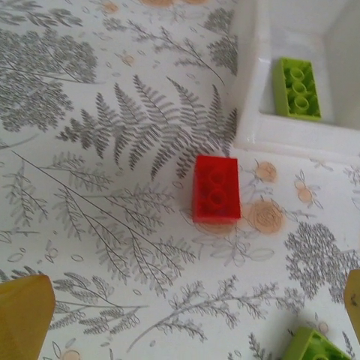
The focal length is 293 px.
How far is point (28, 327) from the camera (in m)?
0.083
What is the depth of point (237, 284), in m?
0.214
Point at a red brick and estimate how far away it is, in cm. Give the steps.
Location: (216, 189)
Edge pixels: (216, 156), (216, 223)
Apparent size = 223 - 156 = 67 px
Physical size: about 5.0 cm
Depth = focal length * physical size / apparent size = 293 * 5.0 / 67 = 21.9 cm
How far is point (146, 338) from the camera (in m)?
0.191
